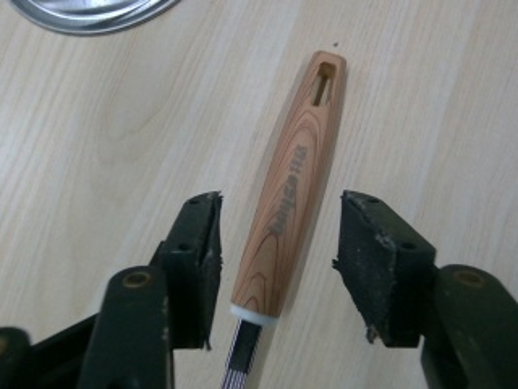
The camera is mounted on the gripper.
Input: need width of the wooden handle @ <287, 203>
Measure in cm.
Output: Maybe 2.2 cm.
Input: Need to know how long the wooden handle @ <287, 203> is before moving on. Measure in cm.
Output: Somewhere around 11.9 cm.
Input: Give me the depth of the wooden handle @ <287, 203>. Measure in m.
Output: About 0.144 m.
